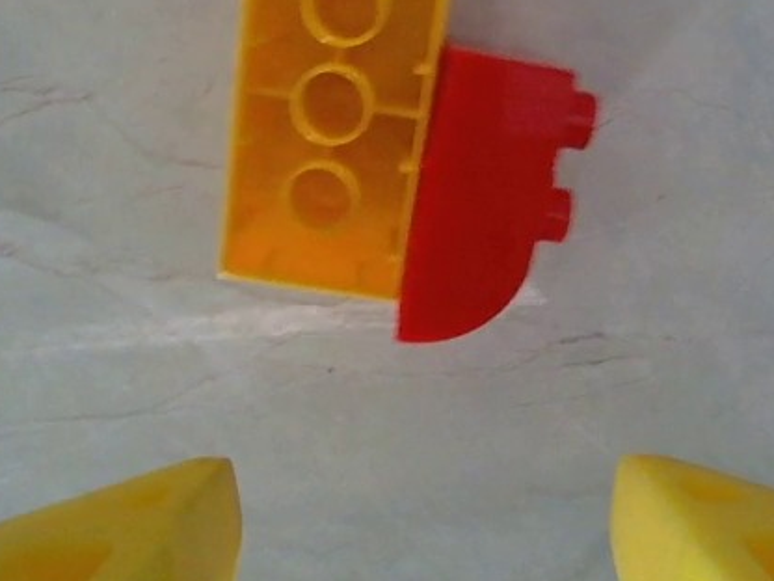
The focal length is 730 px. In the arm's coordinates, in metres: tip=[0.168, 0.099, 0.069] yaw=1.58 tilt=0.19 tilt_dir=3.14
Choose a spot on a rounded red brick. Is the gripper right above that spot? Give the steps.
Rounded red brick: pixel (477, 198)
Going straight down, the gripper lands at: (420, 310)
Offset right in the picture ~ 0.009 m
Offset up in the picture ~ 0.032 m
Picture right, in the arm's axes = (cos(yaw), sin(yaw)) = (cos(1.58), sin(1.58)) = (-0.009, 1.000)
Picture up, in the arm's axes = (-sin(yaw), cos(yaw)) = (-1.000, -0.009)
Move = offset right * picture right + offset up * picture up = 0.009 * (-0.009, 1.000) + 0.032 * (-1.000, -0.009) = (-0.032, 0.009) m
New position = tip + move = (0.168, 0.099) + (-0.032, 0.009) = (0.136, 0.108) m
Length of the move = sqrt((-0.032)**2 + 0.009**2) = 0.033 m
Lined up (within 0.02 m)? 0.033 >= 0.02, so no
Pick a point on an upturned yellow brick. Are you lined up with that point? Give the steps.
Upturned yellow brick: pixel (332, 112)
Going straight down, the gripper lands at: (420, 310)
Offset right in the picture ~ -0.014 m
Offset up in the picture ~ 0.043 m
Picture right, in the arm's axes = (cos(yaw), sin(yaw)) = (cos(1.58), sin(1.58)) = (-0.009, 1.000)
Picture up, in the arm's axes = (-sin(yaw), cos(yaw)) = (-1.000, -0.009)
Move = offset right * picture right + offset up * picture up = -0.014 * (-0.009, 1.000) + 0.043 * (-1.000, -0.009) = (-0.043, -0.014) m
New position = tip + move = (0.168, 0.099) + (-0.043, -0.014) = (0.125, 0.085) m
Length of the move = sqrt((-0.043)**2 + (-0.014)**2) = 0.045 m
Lined up (within 0.02 m)? 0.045 >= 0.02, so no
